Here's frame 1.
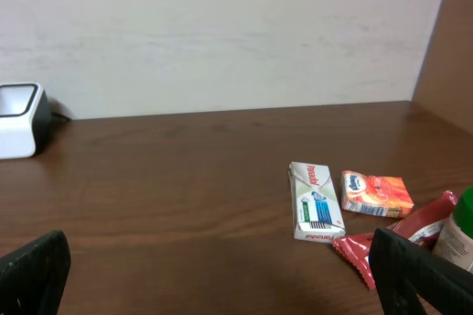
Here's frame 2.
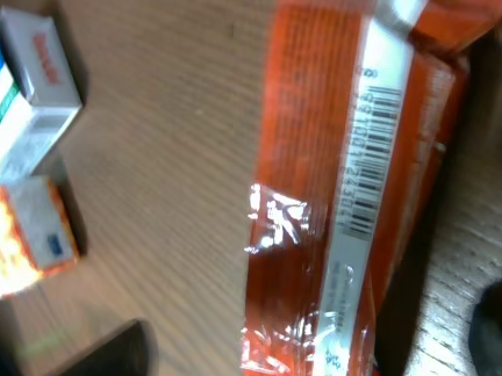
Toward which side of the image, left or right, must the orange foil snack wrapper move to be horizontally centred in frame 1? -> Left.
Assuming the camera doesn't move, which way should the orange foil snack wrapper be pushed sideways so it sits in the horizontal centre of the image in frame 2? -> Right.
